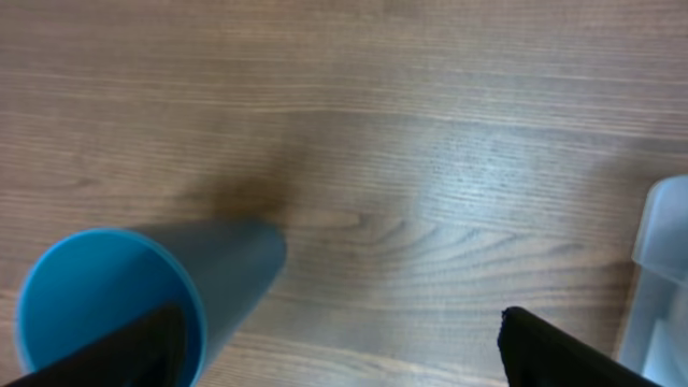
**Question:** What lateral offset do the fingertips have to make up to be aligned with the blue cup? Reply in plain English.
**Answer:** The side offset from the fingertips to the blue cup works out to 6.8 centimeters left.

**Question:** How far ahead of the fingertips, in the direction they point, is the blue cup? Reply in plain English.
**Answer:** The fingertips would draw level with the blue cup after a forward move of 6.3 centimeters.

